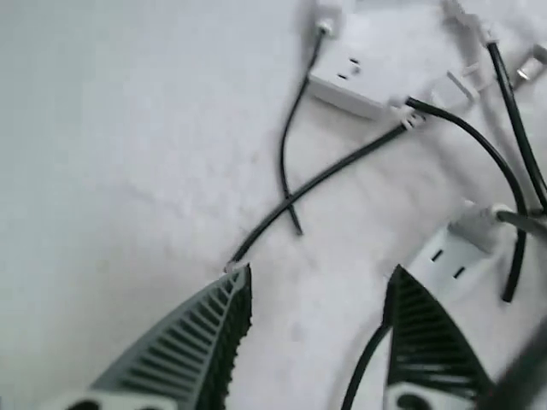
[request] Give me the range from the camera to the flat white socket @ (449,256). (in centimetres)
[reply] The flat white socket @ (449,256) sits about 19.3 cm away.
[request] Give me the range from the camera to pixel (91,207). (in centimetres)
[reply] Pixel (91,207) sits about 25.8 cm away.
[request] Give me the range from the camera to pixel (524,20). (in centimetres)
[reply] Pixel (524,20) sits about 22.1 cm away.
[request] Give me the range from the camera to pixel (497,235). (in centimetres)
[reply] Pixel (497,235) sits about 18.5 cm away.
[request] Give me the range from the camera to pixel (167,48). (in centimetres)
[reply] Pixel (167,48) sits about 28.5 cm away.
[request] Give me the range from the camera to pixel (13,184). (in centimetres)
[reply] Pixel (13,184) sits about 28.2 cm away.
